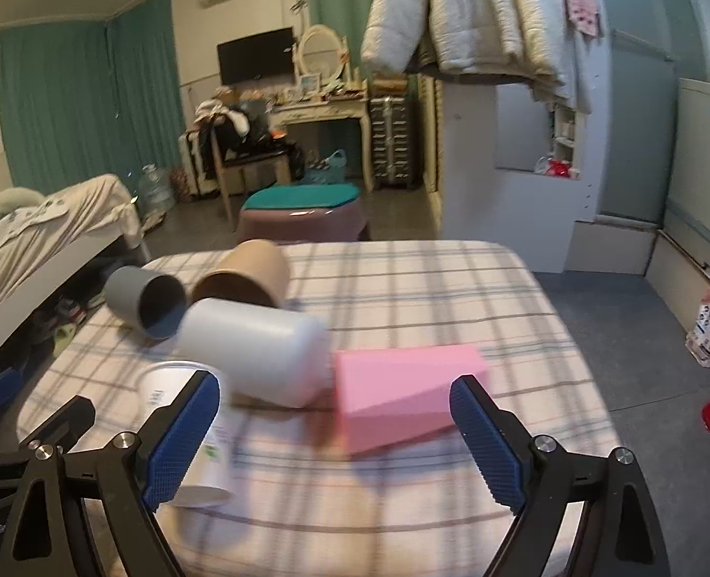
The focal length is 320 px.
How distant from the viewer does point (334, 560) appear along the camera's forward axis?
131 millimetres

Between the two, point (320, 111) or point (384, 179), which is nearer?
point (320, 111)

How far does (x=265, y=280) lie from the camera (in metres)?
0.255

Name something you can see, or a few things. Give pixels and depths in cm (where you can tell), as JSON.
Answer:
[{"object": "pink cup", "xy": [408, 390], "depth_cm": 17.2}, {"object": "paper cup", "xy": [163, 393]}]

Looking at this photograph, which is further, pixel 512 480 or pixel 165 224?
pixel 165 224

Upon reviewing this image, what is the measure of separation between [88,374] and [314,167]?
74.54 inches

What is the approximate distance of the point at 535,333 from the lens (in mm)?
272

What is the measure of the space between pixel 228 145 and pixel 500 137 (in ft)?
4.797

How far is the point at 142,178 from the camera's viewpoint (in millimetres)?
2319

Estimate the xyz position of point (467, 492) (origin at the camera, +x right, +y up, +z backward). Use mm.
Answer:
(73, -127, -161)

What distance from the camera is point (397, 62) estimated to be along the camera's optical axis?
736mm

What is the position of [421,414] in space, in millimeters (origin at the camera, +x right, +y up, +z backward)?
(39, -73, -172)

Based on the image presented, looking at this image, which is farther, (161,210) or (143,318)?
(161,210)

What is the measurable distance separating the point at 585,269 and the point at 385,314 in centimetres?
144.5

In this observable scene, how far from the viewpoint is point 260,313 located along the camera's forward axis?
0.722ft

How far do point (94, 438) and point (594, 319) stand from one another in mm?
1451

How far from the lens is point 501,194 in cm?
111.2

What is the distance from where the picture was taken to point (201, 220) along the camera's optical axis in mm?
2158
